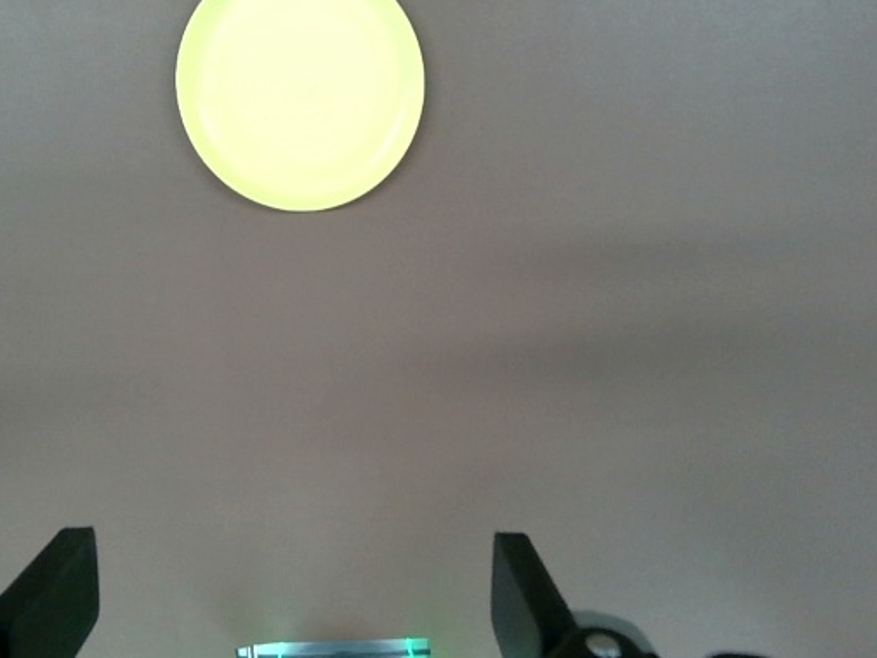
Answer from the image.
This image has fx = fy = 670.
Give the along-axis distance from the fingertip plane to the yellow plate located at (301, 82).
(a) 25.2 centimetres
(b) 81.1 centimetres
(c) 37.2 centimetres
(d) 54.9 centimetres
c
On which side, left or right, of the fingers is the yellow plate located at (301, 82)?
(a) left
(b) right
a
